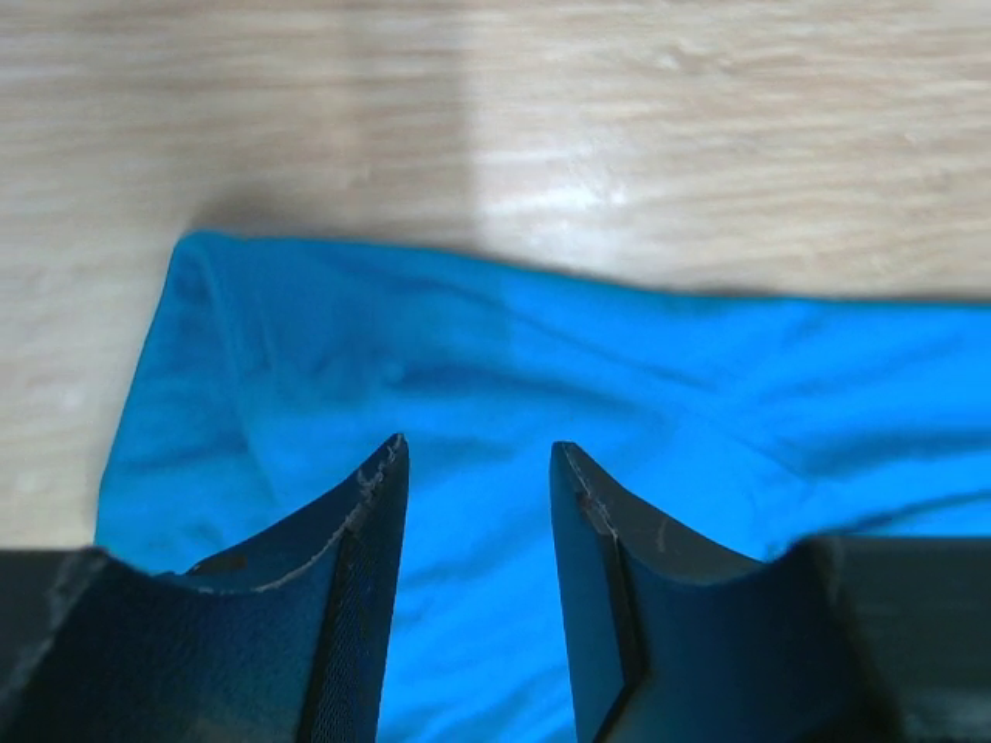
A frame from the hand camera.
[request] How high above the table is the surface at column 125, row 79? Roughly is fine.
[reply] About 0 cm.
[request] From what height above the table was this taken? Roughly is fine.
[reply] About 16 cm.
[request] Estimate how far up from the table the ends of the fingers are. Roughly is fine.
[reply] About 4 cm.
